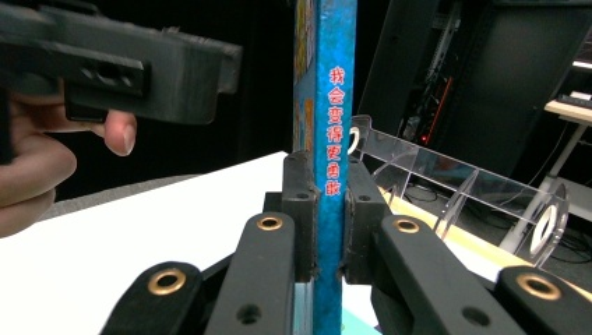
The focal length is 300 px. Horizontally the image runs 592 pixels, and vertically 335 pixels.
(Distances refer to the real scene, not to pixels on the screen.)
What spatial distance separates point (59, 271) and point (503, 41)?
6.192 ft

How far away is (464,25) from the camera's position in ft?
5.573

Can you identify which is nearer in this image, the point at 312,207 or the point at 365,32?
the point at 312,207

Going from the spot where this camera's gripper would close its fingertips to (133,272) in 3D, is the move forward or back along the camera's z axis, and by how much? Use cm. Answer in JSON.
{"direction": "forward", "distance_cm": 20.5}

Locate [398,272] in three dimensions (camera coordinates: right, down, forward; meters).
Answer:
(0.022, 0.022, 0.063)

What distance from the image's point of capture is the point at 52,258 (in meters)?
0.320

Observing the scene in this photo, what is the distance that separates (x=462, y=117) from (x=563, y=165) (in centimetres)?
52.8

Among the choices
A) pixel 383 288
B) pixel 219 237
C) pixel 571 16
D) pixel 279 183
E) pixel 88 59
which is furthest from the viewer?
pixel 571 16

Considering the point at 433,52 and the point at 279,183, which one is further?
the point at 433,52

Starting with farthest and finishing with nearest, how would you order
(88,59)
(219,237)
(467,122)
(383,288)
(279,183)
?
(467,122) > (279,183) > (219,237) > (88,59) > (383,288)

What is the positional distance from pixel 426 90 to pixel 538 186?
80.4 cm

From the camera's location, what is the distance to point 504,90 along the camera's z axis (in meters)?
1.465

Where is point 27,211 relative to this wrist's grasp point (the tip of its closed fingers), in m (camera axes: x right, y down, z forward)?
(-0.131, 0.014, 0.025)

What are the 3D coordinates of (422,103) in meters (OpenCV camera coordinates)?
(0.805, -0.401, 1.915)

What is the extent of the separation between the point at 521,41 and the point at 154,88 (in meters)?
1.788

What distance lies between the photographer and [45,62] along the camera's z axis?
0.108 meters

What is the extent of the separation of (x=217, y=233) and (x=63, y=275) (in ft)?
0.527

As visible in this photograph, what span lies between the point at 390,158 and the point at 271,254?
404 millimetres

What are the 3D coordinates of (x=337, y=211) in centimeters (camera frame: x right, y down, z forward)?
(1.2, 1.2, 8.4)

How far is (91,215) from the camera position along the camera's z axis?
388 mm

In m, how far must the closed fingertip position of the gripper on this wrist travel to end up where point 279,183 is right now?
0.410

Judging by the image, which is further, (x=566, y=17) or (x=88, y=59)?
(x=566, y=17)

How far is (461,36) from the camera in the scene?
1717 mm

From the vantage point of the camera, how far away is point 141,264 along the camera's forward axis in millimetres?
329

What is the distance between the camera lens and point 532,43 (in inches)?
53.23

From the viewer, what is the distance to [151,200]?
432mm

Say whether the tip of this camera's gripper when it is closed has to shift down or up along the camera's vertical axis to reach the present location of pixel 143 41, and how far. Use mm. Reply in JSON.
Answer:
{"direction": "up", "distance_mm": 55}
